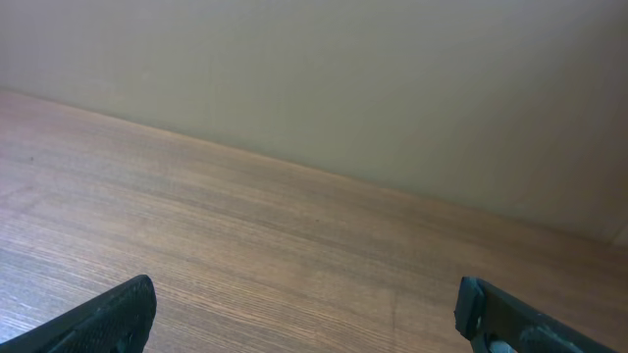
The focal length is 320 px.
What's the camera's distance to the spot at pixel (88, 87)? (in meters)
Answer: Around 0.67 meters.
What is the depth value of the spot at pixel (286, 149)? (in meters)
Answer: Estimated at 0.65 meters.
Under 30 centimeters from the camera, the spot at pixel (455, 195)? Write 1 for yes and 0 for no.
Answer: 0
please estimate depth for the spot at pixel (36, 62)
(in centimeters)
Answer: The depth is 67 centimeters.
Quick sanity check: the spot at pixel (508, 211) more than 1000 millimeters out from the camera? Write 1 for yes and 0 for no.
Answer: 0
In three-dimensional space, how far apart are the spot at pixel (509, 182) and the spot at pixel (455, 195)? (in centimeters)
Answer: The distance is about 10 centimeters.
